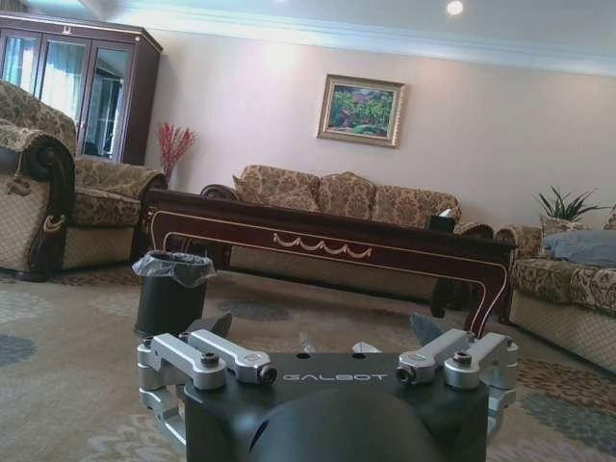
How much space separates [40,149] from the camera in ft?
5.243

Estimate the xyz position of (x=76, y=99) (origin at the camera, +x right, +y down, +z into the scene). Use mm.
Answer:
(-2250, -1332, 3722)

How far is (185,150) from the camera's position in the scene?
3.910 m

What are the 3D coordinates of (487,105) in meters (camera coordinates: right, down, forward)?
(1.811, -1.257, 3.675)

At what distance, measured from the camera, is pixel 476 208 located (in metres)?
3.675

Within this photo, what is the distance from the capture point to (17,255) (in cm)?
164.7

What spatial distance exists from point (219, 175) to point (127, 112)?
1.049 meters

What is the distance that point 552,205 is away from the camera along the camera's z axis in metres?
3.573

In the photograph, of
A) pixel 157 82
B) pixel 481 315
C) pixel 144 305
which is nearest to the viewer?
pixel 144 305

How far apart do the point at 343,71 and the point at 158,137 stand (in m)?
2.057

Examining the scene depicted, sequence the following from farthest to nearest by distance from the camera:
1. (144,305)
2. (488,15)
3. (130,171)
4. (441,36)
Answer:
(441,36), (488,15), (130,171), (144,305)

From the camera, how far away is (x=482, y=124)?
3677mm

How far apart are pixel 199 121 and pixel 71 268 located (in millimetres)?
2454

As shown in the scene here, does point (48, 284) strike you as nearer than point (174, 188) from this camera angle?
Yes

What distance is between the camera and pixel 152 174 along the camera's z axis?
8.149 feet

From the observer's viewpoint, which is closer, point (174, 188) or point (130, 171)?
point (130, 171)

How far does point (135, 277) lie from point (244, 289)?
2.092ft

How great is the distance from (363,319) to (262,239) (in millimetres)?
720

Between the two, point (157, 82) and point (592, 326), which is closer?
point (592, 326)

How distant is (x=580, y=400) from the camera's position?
125.1 centimetres

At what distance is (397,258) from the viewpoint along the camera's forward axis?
1.718 meters

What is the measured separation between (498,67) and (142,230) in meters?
3.581

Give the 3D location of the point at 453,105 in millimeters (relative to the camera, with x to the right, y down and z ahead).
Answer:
(1491, -1266, 3709)
